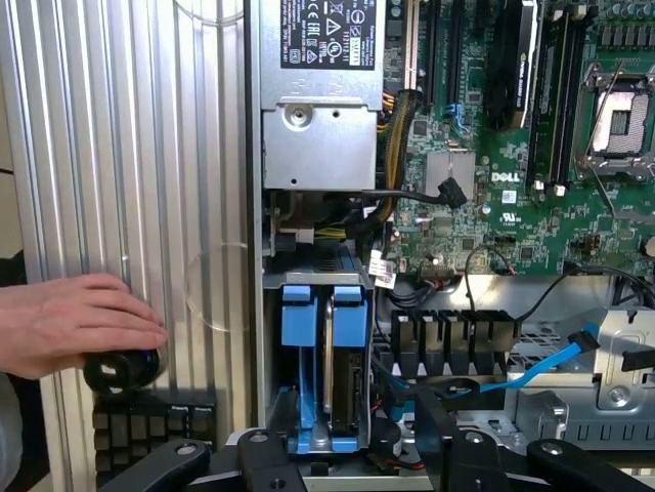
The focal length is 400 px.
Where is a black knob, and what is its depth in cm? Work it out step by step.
Pixel: (124, 370)
Opposite edges: (84, 375), (162, 369)
Size in pixels = √((162 − 84)² + (375 − 369)²) = 78 px
Actual size ≈ 7.2 cm
Depth = focal length × actual size / size in pixels = 400 × 7.2 / 78 = 36.9 cm
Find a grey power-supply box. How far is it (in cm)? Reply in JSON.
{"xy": [318, 103], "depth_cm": 21.9}
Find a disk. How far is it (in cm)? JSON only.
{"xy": [343, 382], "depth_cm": 26.7}
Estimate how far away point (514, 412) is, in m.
0.330
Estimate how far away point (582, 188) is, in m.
0.380
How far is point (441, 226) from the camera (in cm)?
38.4
